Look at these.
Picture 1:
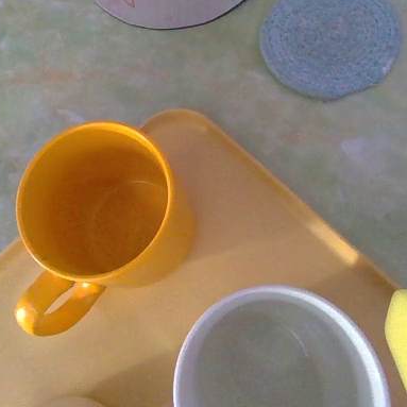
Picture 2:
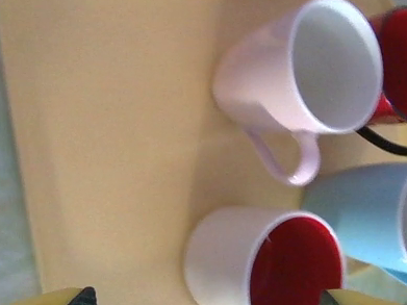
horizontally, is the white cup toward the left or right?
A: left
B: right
B
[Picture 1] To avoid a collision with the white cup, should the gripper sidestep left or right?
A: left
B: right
A
